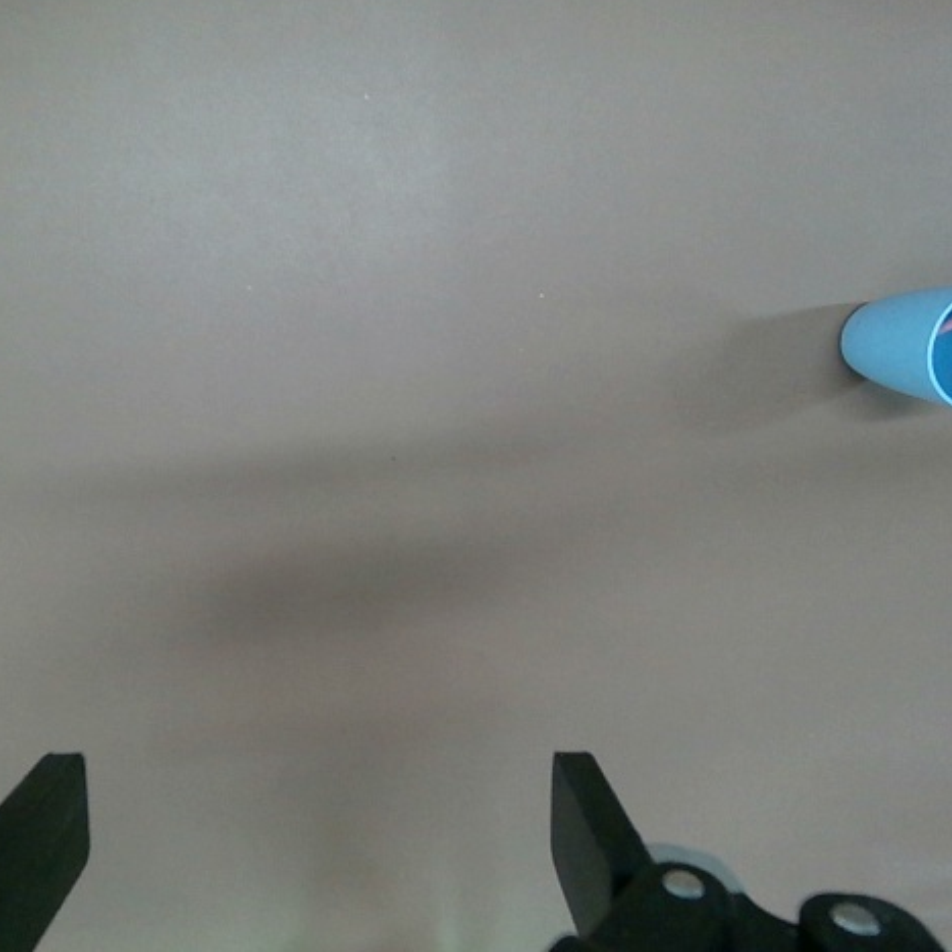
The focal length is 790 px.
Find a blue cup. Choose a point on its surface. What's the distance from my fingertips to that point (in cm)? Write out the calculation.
Where the fingertips would meet: at (321, 770), depth ≈ 16.4 cm
Blue cup: at (920, 351), depth ≈ 48.7 cm
Ahead = object depth − fingertip depth = 48.7 − 16.4 = 32.3 cm
Right of the fingertips ≈ 35.2 cm
Down from the fingertips ≈ -13.7 cm
Straight-line distance = √(ahead² + right² + down²) = √(32.3² + 35.2² + (-13.7)²) = 49.7 cm
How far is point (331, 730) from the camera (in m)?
0.619
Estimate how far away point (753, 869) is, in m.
0.681
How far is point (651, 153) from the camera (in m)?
0.525
